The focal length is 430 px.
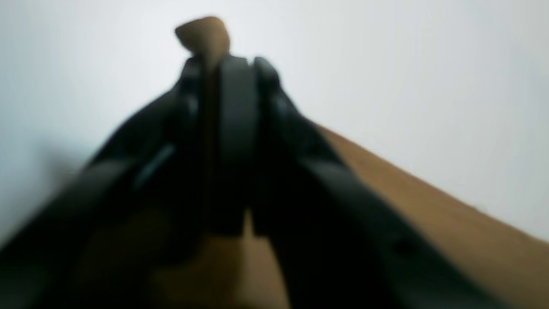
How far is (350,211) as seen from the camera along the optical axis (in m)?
0.074

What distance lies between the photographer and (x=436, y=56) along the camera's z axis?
10.35 inches

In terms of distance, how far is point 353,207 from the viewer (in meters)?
0.075

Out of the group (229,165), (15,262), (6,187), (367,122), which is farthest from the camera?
(367,122)

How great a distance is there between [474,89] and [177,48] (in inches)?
7.22

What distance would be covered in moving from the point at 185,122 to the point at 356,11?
17.7cm

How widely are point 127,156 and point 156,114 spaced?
1.5 centimetres

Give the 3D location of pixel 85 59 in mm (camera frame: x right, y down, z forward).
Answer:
(-79, -39, 167)

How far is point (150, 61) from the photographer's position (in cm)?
18.0

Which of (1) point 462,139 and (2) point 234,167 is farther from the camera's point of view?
(1) point 462,139

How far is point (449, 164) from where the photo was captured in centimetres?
24.9

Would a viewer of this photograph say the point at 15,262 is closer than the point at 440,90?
Yes

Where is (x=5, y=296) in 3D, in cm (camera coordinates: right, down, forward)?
(-3.3, 1.8, 5.1)

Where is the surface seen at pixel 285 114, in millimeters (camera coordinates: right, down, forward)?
(2, -9, 97)

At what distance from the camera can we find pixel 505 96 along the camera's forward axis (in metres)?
0.282

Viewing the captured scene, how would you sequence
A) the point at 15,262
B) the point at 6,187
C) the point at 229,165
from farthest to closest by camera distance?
the point at 6,187, the point at 229,165, the point at 15,262

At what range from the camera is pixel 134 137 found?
87mm

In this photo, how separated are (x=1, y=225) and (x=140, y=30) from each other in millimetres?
97

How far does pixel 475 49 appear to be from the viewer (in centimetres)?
28.0

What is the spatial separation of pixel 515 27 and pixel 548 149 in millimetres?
84

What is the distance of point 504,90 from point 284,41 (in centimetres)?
15.4

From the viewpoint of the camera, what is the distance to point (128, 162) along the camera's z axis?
0.080m
